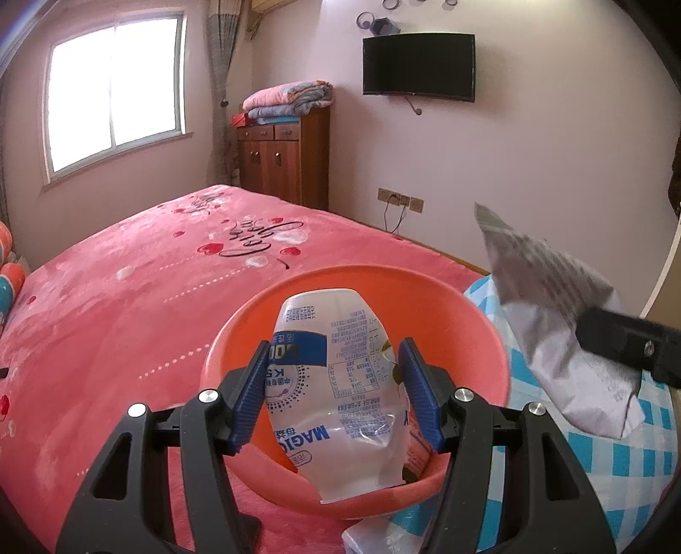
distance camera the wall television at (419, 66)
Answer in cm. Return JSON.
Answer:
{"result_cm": 104.0}
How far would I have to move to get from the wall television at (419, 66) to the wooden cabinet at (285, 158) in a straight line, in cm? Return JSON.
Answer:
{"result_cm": 114.2}
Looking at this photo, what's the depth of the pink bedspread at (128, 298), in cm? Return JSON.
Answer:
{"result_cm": 52.8}
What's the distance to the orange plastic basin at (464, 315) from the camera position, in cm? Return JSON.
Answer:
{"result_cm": 20.5}
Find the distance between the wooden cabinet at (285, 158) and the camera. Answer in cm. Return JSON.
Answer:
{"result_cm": 176.4}
